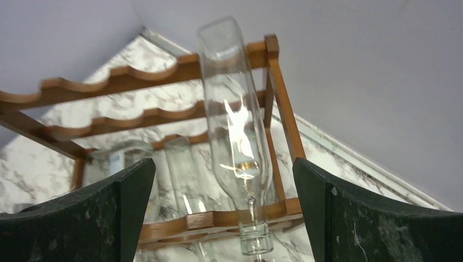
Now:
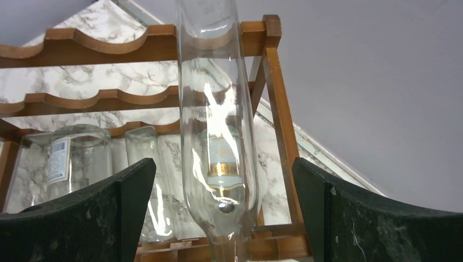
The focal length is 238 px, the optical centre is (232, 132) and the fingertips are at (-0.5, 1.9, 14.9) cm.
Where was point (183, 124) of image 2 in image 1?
[210, 131]
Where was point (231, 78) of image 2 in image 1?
[243, 88]
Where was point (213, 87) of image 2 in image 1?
[230, 97]
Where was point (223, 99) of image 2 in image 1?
[239, 107]
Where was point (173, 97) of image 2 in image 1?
[201, 109]
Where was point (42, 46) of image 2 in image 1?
[108, 82]
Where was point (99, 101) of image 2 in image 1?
[144, 119]
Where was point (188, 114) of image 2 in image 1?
[213, 124]
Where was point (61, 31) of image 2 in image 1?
[120, 69]
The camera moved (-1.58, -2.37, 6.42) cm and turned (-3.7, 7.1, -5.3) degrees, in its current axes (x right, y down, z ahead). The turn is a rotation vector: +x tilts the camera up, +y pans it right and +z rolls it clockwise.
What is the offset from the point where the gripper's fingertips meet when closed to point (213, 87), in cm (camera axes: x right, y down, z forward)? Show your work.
Same point in image 1: (230, 97)
Lens distortion: small
Without the rotation = (230, 97) rotated by (3.7, -7.1, 5.3) degrees = (204, 79)
Shift in x = 204 - 213 = -9 px, too small to triangulate
Estimated depth ≈ 19.5 cm
Right of the camera = (x - centre x) · depth / focal length = (213 - 232) · 19.5 / 238 = -1.6 cm
Down from the camera = (y - centre y) · depth / focal length = (87 - 132) · 19.5 / 238 = -3.7 cm
Offset = (right, down, depth) - fingertips = (-1.6, -3.7, 19.5) - (-0.5, 1.9, 14.9) = (-1.1, -5.6, 4.6) cm
Between the fingers? no
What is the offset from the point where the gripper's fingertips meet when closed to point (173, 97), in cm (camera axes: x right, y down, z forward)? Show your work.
Same point in image 1: (201, 109)
Lens distortion: small
Without the rotation = (201, 109) rotated by (3.7, -7.1, 5.3) degrees = (173, 88)
Shift in y = 88 - 97 = -9 px, too small to triangulate
Estimated depth ≈ 34.2 cm
Right of the camera = (x - centre x) · depth / focal length = (173 - 232) · 34.2 / 238 = -8.5 cm
Down from the camera = (y - centre y) · depth / focal length = (97 - 132) · 34.2 / 238 = -5.0 cm
Offset = (right, down, depth) - fingertips = (-8.5, -5.0, 34.2) - (-0.5, 1.9, 14.9) = (-8.0, -6.9, 19.3) cm
Between the fingers? no
